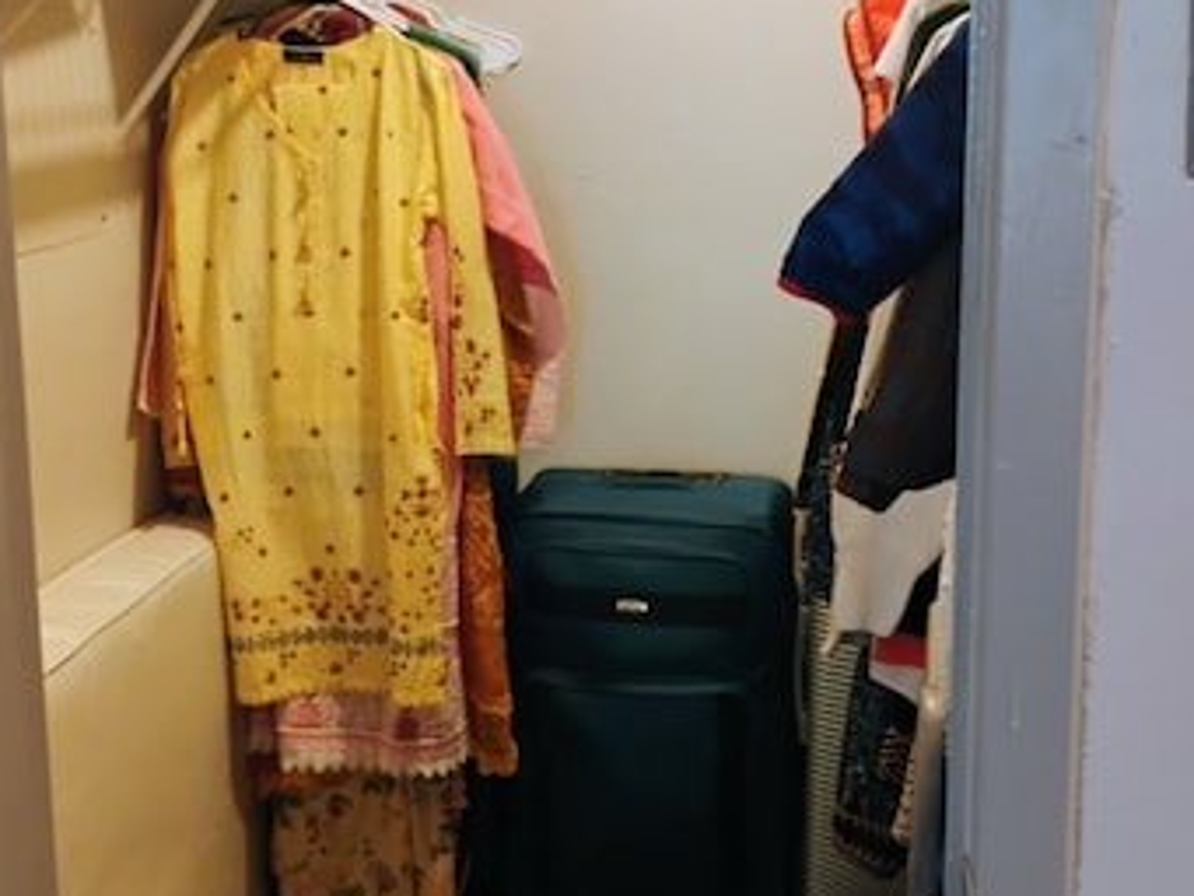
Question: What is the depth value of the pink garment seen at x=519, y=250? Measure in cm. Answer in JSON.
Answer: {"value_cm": 425.1}

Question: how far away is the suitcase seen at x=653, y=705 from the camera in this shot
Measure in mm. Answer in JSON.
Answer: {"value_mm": 4350}

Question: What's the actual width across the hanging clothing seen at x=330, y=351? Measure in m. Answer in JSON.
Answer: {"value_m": 0.499}

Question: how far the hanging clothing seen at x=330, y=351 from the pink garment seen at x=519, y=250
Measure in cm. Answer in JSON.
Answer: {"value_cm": 37.1}

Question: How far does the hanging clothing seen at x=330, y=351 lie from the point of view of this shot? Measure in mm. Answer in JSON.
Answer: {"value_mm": 4082}

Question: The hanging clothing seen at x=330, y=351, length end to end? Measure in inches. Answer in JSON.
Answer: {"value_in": 39.3}

